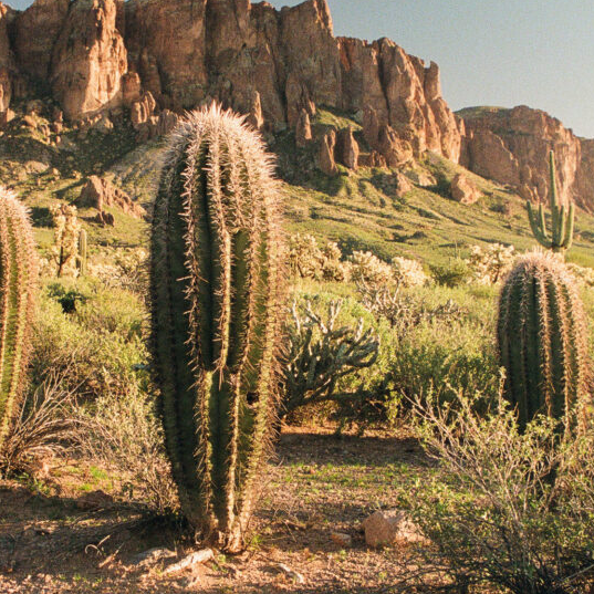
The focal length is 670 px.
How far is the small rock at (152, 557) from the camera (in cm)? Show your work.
Edges: (134, 564), (174, 550)
Real size ≈ 25.3 cm
Size in pixels = √((174 − 134)² + (564 − 550)²) = 42 px
Distance = focal length × real size ÷ size in pixels = 670 × 25.3 ÷ 42 = 403.6 cm
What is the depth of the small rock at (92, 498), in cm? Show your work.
Edges: (75, 503), (112, 497)
Real size ≈ 29.0 cm
Size in pixels = √((112 − 75)² + (503 − 497)²) = 37 px
Distance = focal length × real size ÷ size in pixels = 670 × 29.0 ÷ 37 = 525.1 cm
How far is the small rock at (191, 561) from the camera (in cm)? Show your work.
Edges: (164, 574), (212, 549)
Real size ≈ 32.0 cm
Size in pixels = √((212 − 164)² + (574 − 549)²) = 54 px
Distance = focal length × real size ÷ size in pixels = 670 × 32.0 ÷ 54 = 397.0 cm
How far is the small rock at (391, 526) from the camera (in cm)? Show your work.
Edges: (365, 541), (426, 538)
Real size ≈ 38.9 cm
Size in pixels = √((426 − 365)² + (541 − 538)²) = 61 px
Distance = focal length × real size ÷ size in pixels = 670 × 38.9 ÷ 61 = 427.3 cm
